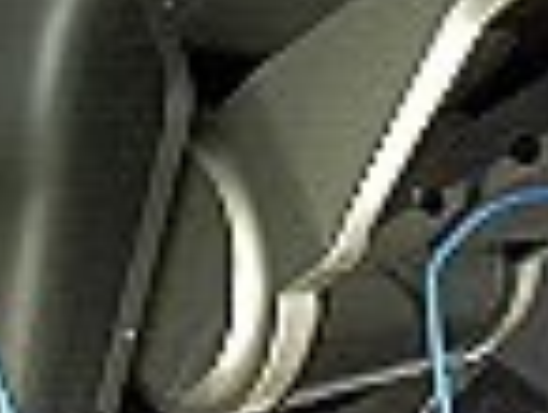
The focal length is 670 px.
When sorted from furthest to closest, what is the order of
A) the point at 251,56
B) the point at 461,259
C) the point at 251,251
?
the point at 251,56, the point at 461,259, the point at 251,251

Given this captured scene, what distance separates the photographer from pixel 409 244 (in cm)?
22.4

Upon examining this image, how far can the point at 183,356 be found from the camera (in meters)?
0.26

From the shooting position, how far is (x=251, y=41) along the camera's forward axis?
1.125ft

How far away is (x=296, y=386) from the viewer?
260mm

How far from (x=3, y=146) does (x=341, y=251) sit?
131mm

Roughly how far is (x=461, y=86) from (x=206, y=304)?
0.12m

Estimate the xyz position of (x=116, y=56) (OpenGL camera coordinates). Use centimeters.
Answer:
(-5.9, 5.6, -24.4)

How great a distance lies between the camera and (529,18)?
8.24 inches

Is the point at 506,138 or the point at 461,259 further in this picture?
the point at 461,259

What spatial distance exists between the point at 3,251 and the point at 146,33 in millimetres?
102

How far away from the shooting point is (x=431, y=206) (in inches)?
8.37

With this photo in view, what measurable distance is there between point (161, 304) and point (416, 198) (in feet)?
0.37

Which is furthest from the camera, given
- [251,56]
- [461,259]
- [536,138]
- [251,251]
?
[251,56]

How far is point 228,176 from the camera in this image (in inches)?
9.45

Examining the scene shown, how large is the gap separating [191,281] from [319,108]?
8.2 cm

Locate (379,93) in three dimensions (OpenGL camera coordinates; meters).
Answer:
(0.031, 0.035, -0.210)

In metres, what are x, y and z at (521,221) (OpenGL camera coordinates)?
(0.090, -0.005, -0.262)

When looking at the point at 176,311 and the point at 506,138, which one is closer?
the point at 506,138

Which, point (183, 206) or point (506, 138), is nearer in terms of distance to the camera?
point (506, 138)

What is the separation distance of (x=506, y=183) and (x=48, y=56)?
6.46 inches

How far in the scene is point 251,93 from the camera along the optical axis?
0.780 ft

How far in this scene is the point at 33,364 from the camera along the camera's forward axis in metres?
0.27
